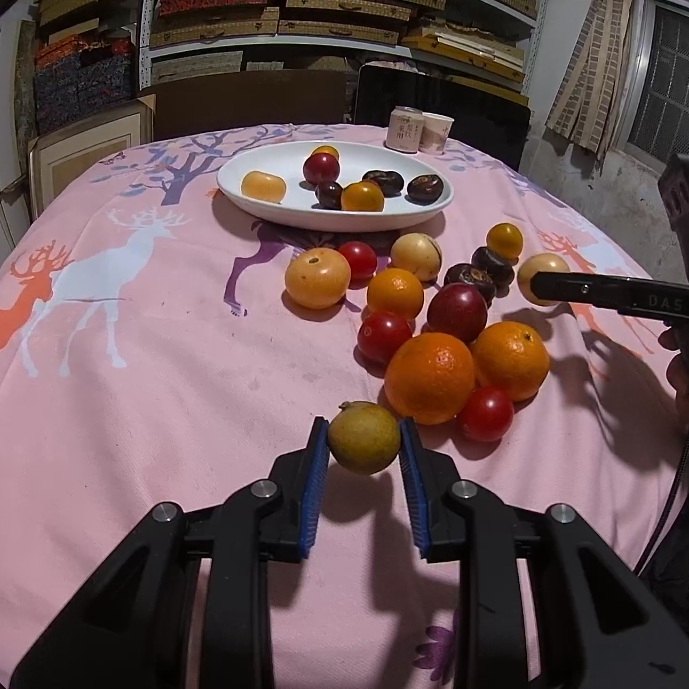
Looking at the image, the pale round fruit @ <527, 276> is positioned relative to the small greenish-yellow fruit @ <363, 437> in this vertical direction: up.
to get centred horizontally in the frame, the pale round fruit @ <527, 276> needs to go left.
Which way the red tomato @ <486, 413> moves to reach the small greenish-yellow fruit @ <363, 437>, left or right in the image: left.
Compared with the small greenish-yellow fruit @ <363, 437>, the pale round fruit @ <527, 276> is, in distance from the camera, farther.
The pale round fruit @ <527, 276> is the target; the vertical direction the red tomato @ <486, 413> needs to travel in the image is up.
